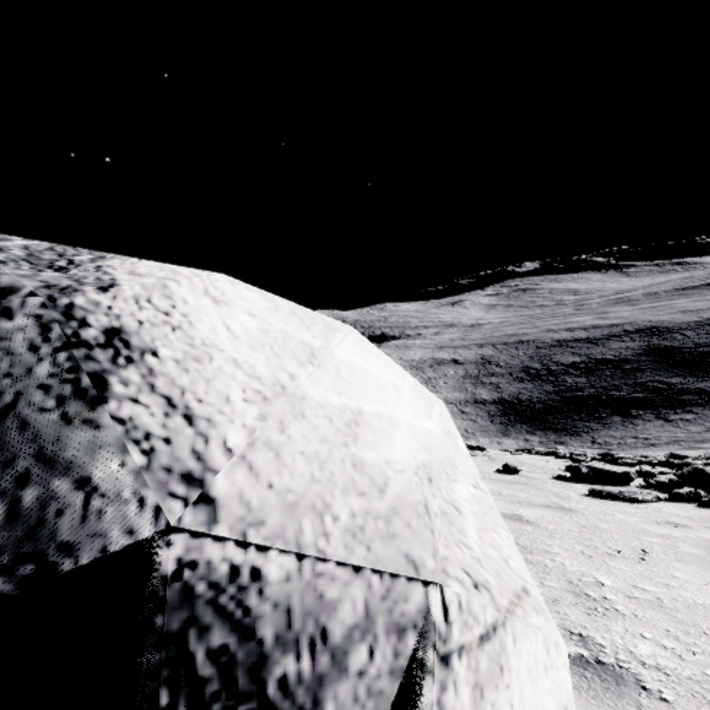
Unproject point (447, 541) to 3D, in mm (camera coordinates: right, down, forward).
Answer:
(317, 630, 1572)

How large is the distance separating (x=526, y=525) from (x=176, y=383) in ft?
16.3

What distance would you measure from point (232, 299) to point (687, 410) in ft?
217

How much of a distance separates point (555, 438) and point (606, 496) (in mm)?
57494

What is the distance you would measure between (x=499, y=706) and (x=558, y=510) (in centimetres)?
547

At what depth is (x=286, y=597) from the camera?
1231mm

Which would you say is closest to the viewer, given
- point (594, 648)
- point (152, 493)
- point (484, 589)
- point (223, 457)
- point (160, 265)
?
point (152, 493)

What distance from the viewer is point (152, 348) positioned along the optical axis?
65.2 inches

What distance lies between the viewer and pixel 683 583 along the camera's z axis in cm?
368

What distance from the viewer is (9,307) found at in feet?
5.07

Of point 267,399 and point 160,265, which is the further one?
point 160,265

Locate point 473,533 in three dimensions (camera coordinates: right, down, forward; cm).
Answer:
(45, 67, 173)

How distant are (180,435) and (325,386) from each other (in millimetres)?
614

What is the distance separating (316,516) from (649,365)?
86.8m

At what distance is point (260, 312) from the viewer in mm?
2130

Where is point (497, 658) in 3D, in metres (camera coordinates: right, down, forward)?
(0.45, 0.95, 1.45)

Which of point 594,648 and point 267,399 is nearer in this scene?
point 267,399

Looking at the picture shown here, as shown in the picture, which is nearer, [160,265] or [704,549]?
[160,265]

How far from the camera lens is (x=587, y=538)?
4907 mm

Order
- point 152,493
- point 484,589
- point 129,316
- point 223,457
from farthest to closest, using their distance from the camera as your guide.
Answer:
point 129,316, point 484,589, point 223,457, point 152,493

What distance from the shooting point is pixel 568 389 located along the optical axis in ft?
246

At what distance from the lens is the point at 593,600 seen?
3298 millimetres

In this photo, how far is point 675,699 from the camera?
2.21m
